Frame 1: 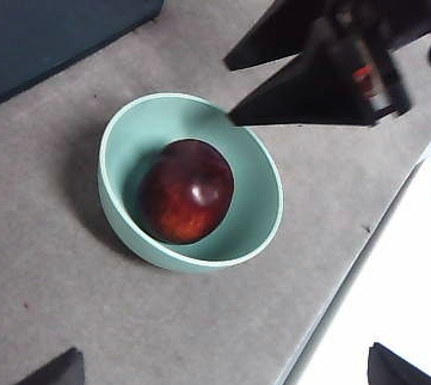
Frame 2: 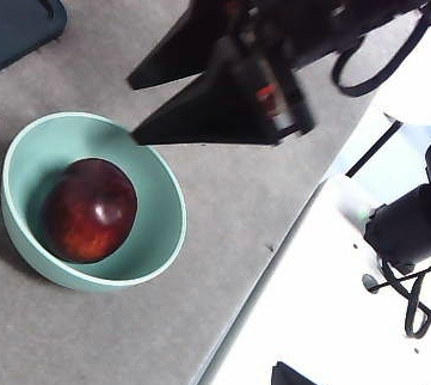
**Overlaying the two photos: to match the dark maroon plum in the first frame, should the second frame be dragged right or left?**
Right.

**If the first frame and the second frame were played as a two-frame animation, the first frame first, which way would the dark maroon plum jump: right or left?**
Left.

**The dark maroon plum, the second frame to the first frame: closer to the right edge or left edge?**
Right edge.

